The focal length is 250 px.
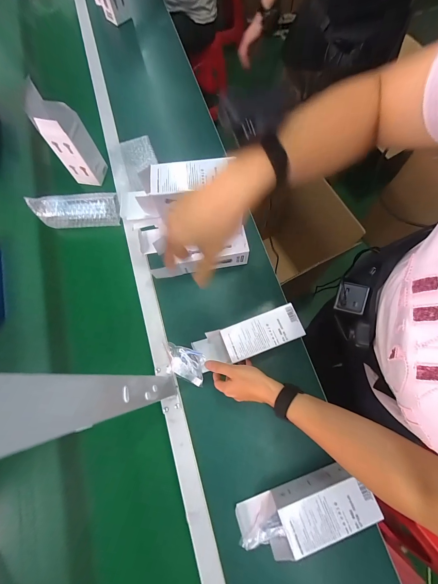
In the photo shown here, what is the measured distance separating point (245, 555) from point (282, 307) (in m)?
0.469

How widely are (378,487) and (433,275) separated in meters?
0.271

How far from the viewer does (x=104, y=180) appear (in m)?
0.731

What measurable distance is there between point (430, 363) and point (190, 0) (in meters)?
1.562

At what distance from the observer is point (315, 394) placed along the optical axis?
539mm

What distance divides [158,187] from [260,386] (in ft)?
1.292

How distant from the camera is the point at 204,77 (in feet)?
5.075

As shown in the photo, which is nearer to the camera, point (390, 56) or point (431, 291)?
point (431, 291)

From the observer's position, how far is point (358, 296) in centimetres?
41.6

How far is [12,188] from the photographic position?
2.515 feet

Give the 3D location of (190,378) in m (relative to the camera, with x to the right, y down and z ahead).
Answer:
(-0.063, 0.190, 0.545)

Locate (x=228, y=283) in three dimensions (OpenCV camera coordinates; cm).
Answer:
(2.5, -2.2, 63.3)

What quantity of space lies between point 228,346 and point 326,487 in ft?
0.967

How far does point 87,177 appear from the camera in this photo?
0.685 m

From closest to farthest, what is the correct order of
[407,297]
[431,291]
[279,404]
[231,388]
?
1. [431,291]
2. [407,297]
3. [279,404]
4. [231,388]

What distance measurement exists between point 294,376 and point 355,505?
23.2cm

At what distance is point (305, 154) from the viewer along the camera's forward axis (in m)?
0.306

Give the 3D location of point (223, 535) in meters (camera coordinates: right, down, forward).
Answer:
(0.008, 0.458, 0.466)

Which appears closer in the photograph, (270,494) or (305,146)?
(305,146)

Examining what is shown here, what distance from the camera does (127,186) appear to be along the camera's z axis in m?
0.698

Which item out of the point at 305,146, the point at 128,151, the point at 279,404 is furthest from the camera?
the point at 128,151

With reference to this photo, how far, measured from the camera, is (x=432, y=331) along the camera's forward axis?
211 mm

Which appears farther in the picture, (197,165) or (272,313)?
(272,313)
